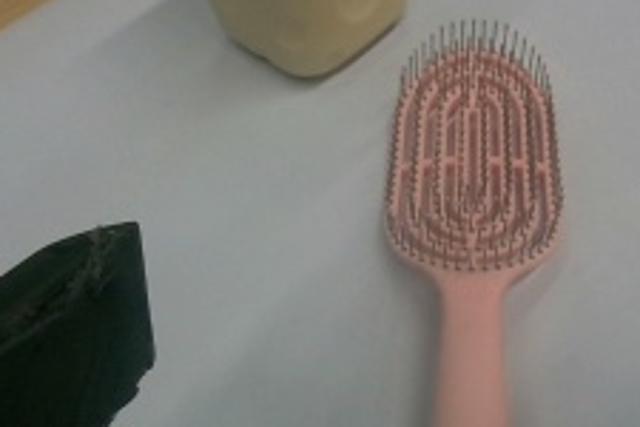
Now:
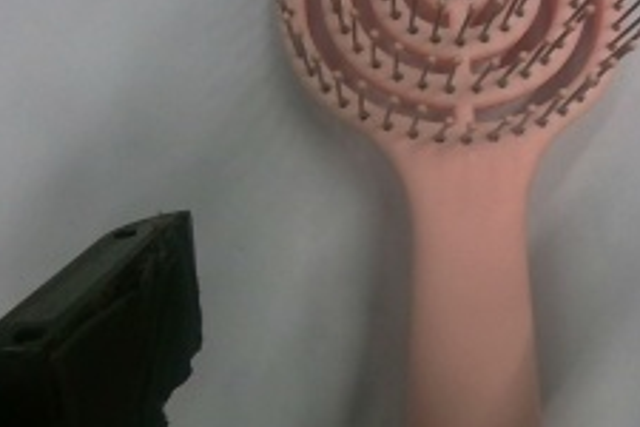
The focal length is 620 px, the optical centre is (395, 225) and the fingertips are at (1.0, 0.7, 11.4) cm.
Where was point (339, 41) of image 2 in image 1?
[412, 230]
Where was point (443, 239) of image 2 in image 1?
[456, 312]
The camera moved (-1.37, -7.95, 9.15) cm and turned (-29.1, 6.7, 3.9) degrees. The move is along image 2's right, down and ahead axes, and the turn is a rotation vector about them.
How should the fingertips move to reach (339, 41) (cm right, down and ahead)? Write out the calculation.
Match in image 1: (412, 230)
Lens distortion: small
Corrected for the turn = (412, 230) rotated by (29.1, -6.7, -3.9) degrees = (323, -113)
Shift in y = -113 - 41 = -154 px
Pixels from centre = -113 - 225 = -338 px
Depth = (focal length * move down - pixels from centre * move ahead) / shift = (620 * (-7.95) - (-338) * 9.15) / (-154) = (-4929 - (-3092.7)) / (-154) = -1836.3 / (-154) = 11.9 cm
Right of the camera = (x - centre x) * depth / focal length = (339 - 395) * 11.9 / 620 = -1.1 cm
Down from the camera = (y - centre y) * depth / focal length = (41 - 225) * 11.9 / 620 = -3.5 cm
Offset = (right, down, depth) - fingertips = (-1.1, -3.5, 11.9) - (1.0, 0.7, 11.4) = (-2.1, -4.2, 0.5) cm
Would closing now pinch that exact spot? no
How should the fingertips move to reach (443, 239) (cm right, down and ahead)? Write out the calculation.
Match in image 1: (456, 312)
Lens distortion: small
Corrected for the turn = (456, 312) rotated by (29.1, -6.7, -3.9) degrees = (378, -16)
Shift in y = -16 - 239 = -255 px
Pixels from centre = -16 - 225 = -241 px
Depth = (focal length * move down - pixels from centre * move ahead) / shift = (620 * (-7.95) - (-241) * 9.15) / (-255) = (-4929 - (-2205.15)) / (-255) = -2723.85 / (-255) = 10.7 cm
Right of the camera = (x - centre x) * depth / focal length = (443 - 395) * 10.7 / 620 = 0.8 cm
Down from the camera = (y - centre y) * depth / focal length = (239 - 225) * 10.7 / 620 = 0.2 cm
Offset = (right, down, depth) - fingertips = (0.8, 0.2, 10.7) - (1.0, 0.7, 11.4) = (-0.2, -0.5, -0.7) cm
Would closing now pinch that exact spot? yes
